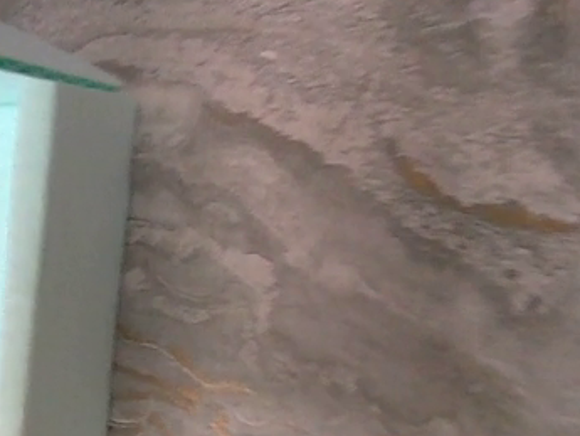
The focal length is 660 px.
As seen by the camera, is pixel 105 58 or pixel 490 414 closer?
pixel 490 414

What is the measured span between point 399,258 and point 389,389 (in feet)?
0.088

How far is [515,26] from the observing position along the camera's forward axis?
13.3 cm

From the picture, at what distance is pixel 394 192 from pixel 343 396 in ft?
0.143

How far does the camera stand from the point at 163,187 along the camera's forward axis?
0.148 meters

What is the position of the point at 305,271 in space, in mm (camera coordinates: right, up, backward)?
(3, -11, -140)

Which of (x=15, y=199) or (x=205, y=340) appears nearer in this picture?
(x=15, y=199)

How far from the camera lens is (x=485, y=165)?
13.3 cm

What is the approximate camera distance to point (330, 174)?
0.140 m

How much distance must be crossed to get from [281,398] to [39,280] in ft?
0.189

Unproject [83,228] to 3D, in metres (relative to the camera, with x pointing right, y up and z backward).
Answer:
(-0.041, -0.002, -0.126)

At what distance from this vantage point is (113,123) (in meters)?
0.138

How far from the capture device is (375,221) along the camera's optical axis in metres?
0.137

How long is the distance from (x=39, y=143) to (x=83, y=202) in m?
0.018

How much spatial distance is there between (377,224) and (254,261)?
2.7 centimetres

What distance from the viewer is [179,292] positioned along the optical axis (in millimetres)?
146

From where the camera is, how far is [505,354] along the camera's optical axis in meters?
0.131

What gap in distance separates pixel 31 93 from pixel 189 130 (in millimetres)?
43

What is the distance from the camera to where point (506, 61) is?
13.3cm

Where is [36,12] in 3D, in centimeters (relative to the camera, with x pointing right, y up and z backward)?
(-6.3, 5.1, -15.8)
